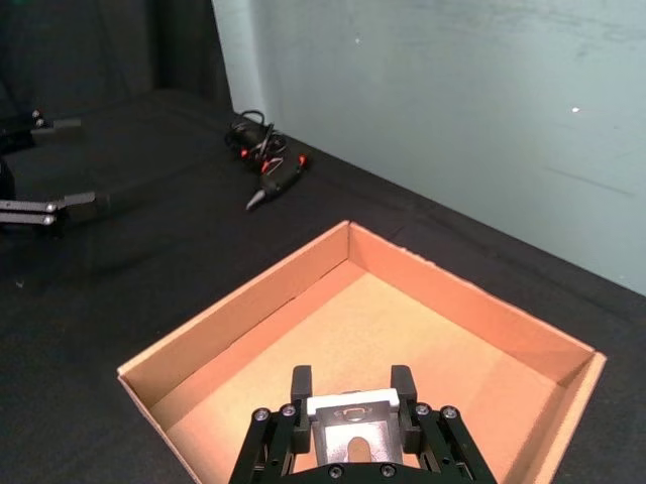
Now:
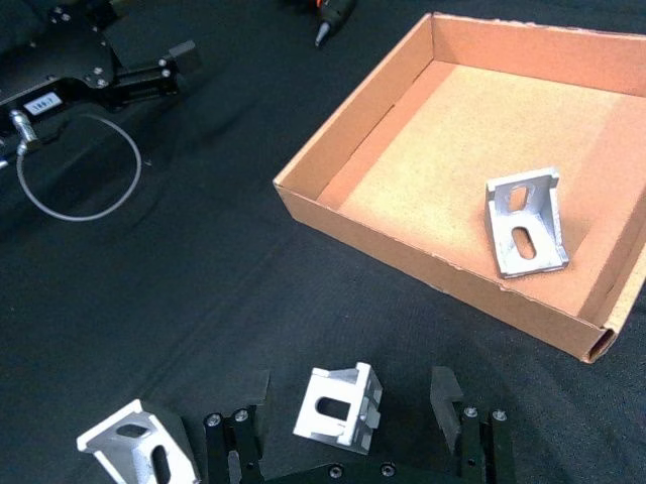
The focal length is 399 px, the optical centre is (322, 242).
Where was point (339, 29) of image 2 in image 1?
[276, 197]
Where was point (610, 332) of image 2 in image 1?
out of view
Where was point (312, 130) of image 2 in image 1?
[205, 300]
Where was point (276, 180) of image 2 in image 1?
[120, 370]
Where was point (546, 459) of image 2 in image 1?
out of view
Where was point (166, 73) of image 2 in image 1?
[49, 220]
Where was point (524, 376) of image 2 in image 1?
out of view
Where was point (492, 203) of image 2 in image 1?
hidden
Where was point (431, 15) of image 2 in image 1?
[348, 223]
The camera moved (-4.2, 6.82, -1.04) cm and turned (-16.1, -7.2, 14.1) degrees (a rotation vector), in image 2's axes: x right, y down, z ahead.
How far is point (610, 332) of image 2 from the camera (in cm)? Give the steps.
Same point in image 1: out of view, so can't triangulate
Estimated depth ~ 16.3 cm
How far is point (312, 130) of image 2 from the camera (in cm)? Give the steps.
Same point in image 1: (205, 300)
Lens distortion: small
Without the rotation = (205, 300) rotated by (16.1, 7.2, -14.1) degrees = (262, 208)
Shift in y = 208 - 130 = 78 px
Pixels from centre = 208 - 242 = -34 px
Depth = (focal length * move down - pixels from centre * move ahead) / shift = (399 * 6.82 - (-34) * (-1.04)) / 78 = (2721.18 - 35.36) / 78 = 2685.82 / 78 = 34.4 cm
